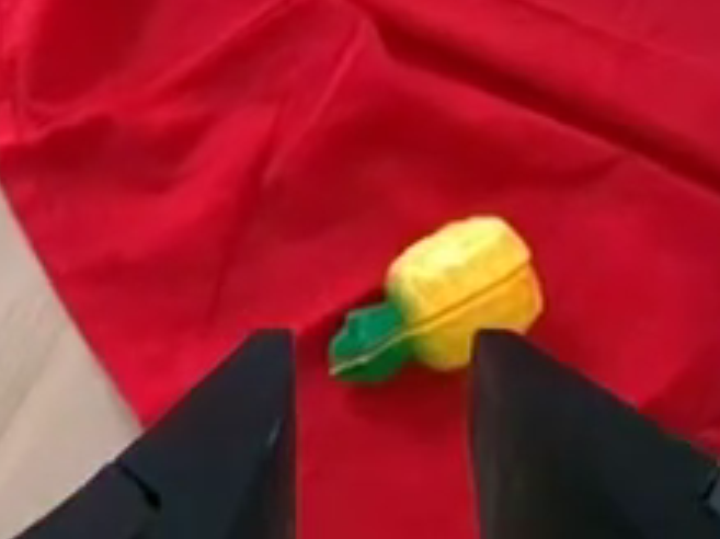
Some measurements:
The nearer to the camera, of the point at [241, 458] and the point at [179, 257], is the point at [241, 458].
Seen from the camera, the point at [461, 241] lies at a depth of 0.381 m.
The distance separating the point at [461, 241] and the point at [136, 271] is roughly 0.119 m.
